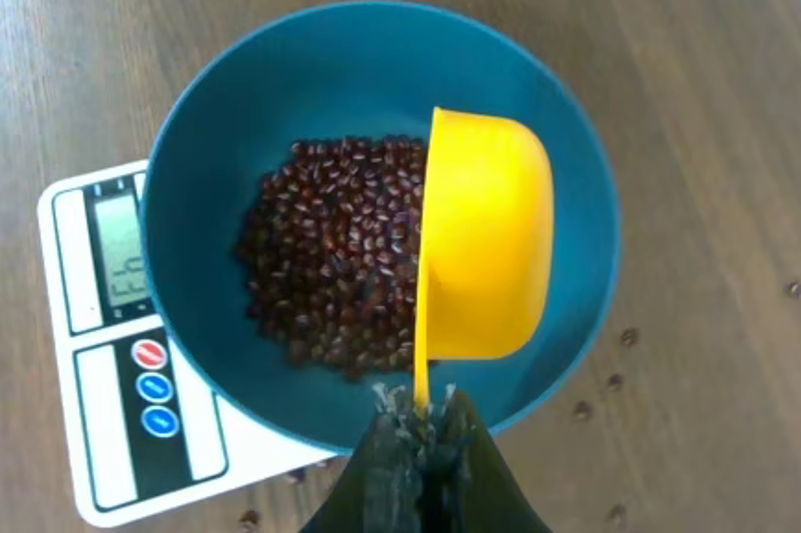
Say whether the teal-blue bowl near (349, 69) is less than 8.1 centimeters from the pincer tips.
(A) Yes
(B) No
(B)

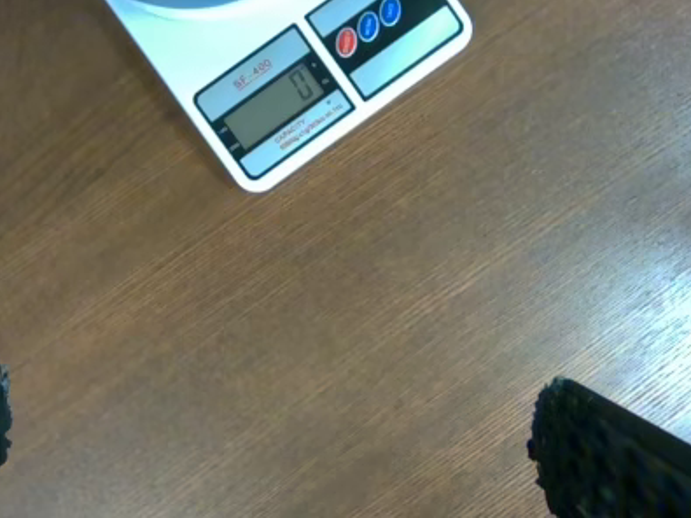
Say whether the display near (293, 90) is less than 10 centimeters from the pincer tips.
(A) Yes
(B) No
(B)

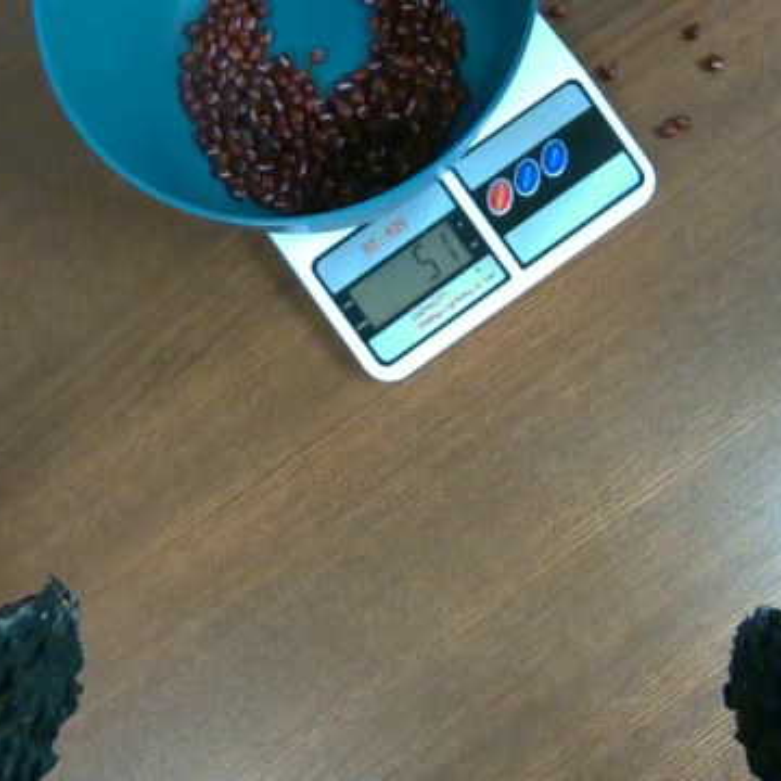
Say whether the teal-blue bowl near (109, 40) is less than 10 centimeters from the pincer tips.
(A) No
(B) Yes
(A)

